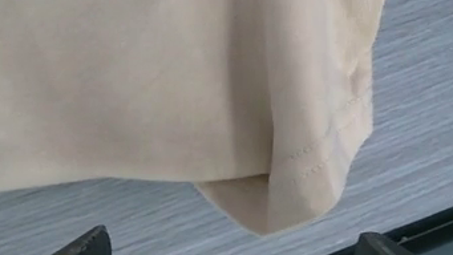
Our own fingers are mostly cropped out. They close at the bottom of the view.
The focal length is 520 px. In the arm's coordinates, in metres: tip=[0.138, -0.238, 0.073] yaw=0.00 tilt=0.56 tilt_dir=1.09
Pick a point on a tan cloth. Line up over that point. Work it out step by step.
Tan cloth: pixel (48, 20)
Going straight down, the gripper lands at: (194, 169)
Error right in the picture ≈ -0.046 m
Error up in the picture ≈ 0.057 m
Picture right, in the arm's axes = (cos(yaw), sin(yaw)) = (cos(0.00), sin(0.00)) = (1.000, 0.000)
Picture up, in the arm's axes = (-sin(yaw), cos(yaw)) = (0.000, 1.000)
Move = error right × picture right + error up × picture up = -0.046 × (1.000, 0.000) + 0.057 × (0.000, 1.000) = (-0.046, 0.057) m
Target = tip + move = (0.138, -0.238) + (-0.046, 0.057) = (0.092, -0.181) m
Distance to move = √((-0.046)² + 0.057²) = 0.073 m
Lined up before moving (within 0.02 m)? 0.073 ≥ 0.02, so no
